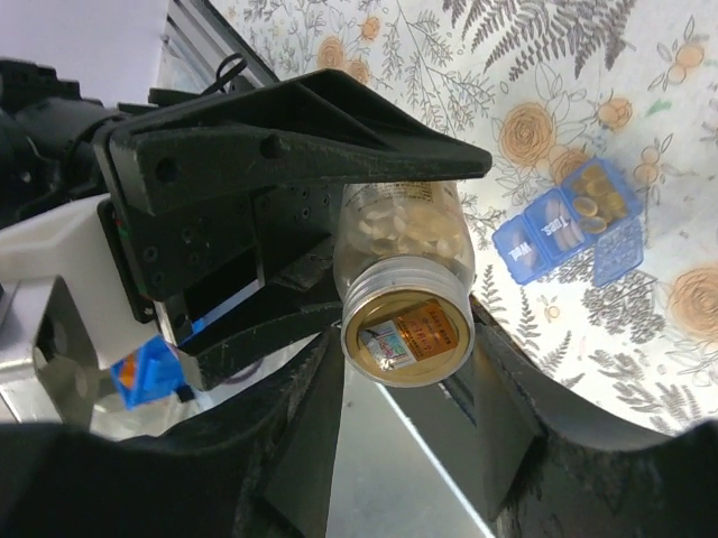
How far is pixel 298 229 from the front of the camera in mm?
225

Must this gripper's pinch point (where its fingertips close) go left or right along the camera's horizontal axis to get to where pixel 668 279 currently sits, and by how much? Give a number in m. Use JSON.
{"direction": "right", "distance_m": 0.155}

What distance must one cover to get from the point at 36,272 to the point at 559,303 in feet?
0.889

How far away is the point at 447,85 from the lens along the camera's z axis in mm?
347

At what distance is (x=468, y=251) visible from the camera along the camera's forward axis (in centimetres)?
15.9

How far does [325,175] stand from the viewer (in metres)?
0.168

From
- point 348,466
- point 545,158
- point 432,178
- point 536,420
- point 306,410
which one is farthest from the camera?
point 348,466

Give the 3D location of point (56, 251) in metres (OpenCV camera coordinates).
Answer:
(-0.090, -0.005, 0.155)

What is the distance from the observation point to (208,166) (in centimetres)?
15.2

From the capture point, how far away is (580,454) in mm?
53

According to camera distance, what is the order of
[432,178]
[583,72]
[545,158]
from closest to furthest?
[432,178]
[583,72]
[545,158]

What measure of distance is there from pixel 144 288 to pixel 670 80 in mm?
266

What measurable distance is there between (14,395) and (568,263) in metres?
0.276

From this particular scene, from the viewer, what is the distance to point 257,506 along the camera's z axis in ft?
0.228

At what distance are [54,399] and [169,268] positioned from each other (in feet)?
0.180

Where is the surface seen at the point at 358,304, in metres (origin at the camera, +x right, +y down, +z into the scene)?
(0.000, 0.010, 0.139)

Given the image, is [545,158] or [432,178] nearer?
[432,178]

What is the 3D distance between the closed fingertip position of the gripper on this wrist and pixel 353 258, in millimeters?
31

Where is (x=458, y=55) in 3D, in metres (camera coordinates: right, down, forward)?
(0.070, -0.151, 0.337)

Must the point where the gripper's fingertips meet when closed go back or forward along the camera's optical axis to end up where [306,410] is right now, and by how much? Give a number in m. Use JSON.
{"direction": "back", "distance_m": 0.051}

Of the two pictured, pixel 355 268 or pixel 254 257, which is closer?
pixel 355 268

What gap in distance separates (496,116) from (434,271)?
21.9cm

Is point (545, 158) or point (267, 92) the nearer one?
point (267, 92)

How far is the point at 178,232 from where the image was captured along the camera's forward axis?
6.84 inches

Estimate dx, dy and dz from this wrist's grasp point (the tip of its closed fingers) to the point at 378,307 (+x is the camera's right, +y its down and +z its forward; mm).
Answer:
(-10, -9, -11)

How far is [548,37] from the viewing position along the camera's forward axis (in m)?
0.285

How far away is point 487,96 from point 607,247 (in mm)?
130
